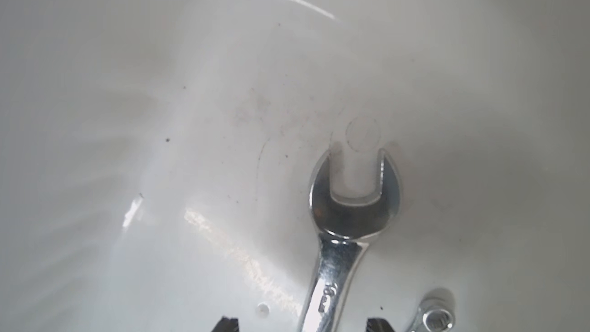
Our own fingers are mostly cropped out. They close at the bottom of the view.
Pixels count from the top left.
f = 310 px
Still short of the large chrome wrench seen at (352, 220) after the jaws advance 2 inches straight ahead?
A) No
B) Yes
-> A
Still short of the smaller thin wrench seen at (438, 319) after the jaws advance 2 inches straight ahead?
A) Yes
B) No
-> B
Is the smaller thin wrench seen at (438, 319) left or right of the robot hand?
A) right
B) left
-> A
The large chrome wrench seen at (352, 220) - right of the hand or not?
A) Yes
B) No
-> A
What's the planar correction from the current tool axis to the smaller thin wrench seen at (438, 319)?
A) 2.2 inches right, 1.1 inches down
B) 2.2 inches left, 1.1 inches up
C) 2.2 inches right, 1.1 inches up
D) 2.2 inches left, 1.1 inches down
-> A
